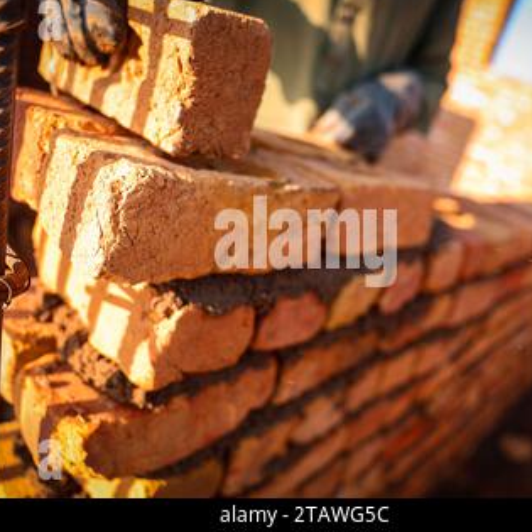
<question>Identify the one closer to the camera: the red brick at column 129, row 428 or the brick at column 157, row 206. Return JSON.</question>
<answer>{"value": "brick"}</answer>
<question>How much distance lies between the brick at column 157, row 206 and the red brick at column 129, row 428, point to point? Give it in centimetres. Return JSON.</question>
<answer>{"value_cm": 16.1}</answer>
